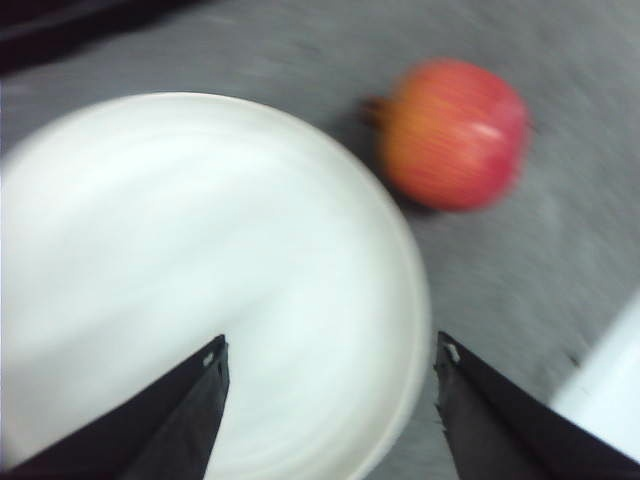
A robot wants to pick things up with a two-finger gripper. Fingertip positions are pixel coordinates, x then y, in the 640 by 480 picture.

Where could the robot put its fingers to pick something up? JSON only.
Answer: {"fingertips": [[385, 87], [521, 175]]}

